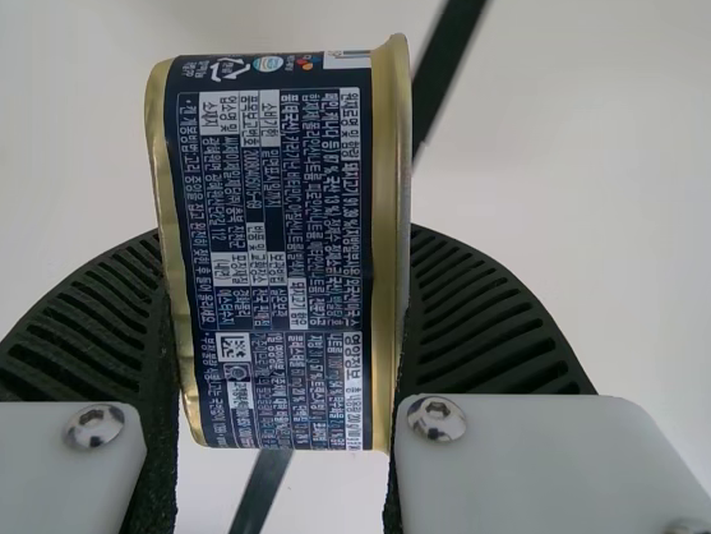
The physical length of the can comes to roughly 3.0 inches.
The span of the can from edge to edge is 1.8 inches.
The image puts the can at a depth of 3.4 inches.
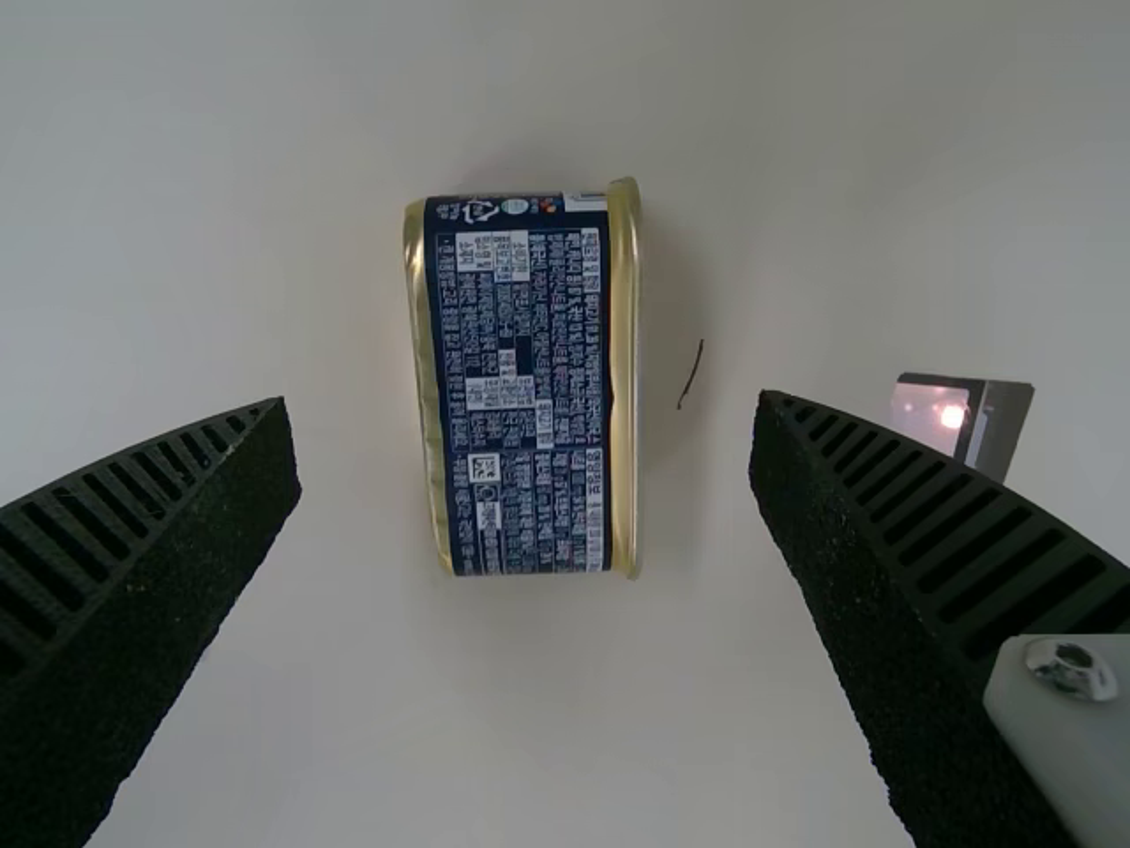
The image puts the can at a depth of 5.8 inches.
